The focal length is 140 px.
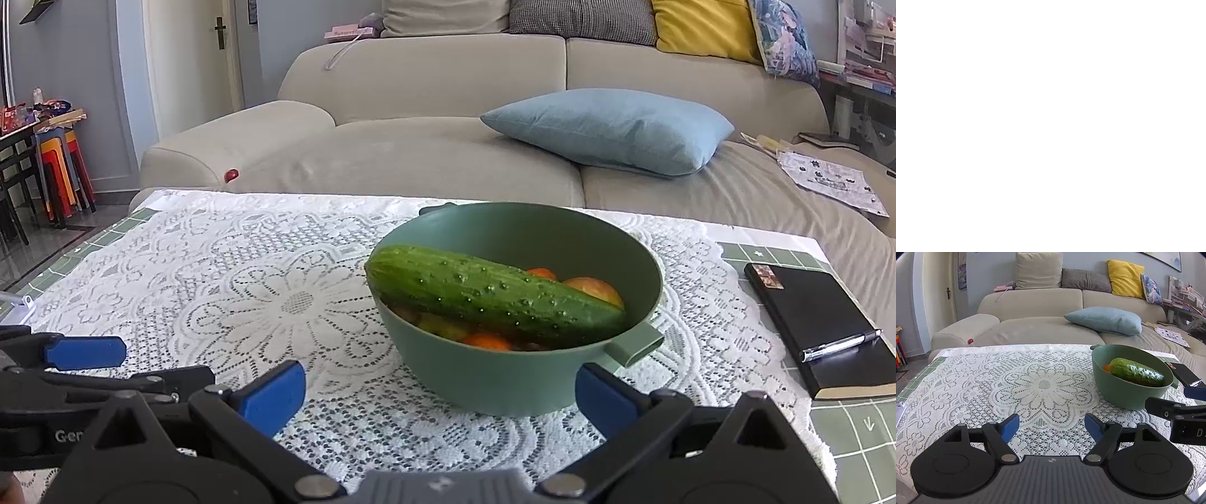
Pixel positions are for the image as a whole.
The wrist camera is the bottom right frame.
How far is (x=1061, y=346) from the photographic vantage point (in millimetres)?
549

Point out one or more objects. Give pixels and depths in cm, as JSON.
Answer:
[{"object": "sofa", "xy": [1031, 308], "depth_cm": 114.3}]

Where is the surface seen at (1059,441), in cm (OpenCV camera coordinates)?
(1.2, 9.6, 21.8)

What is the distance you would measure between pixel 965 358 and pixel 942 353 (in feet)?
0.700

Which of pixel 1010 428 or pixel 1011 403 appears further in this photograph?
pixel 1011 403

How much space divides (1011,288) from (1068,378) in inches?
49.48

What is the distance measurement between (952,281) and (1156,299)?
10.847 feet

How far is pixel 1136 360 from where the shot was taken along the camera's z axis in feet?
1.119

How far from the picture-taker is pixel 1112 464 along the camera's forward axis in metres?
0.052

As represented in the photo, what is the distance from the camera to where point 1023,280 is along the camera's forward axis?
1086 mm

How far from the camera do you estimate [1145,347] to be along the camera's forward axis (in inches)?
24.50

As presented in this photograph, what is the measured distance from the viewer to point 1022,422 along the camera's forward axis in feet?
0.822

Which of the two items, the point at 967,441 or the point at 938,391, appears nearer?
the point at 967,441

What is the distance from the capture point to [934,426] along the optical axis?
0.727 feet

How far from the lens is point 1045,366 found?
1.370 feet

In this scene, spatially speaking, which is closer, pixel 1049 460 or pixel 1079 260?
pixel 1049 460

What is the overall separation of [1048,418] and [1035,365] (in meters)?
0.204

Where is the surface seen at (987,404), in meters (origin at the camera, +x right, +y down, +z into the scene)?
(-0.140, 0.050, 0.287)
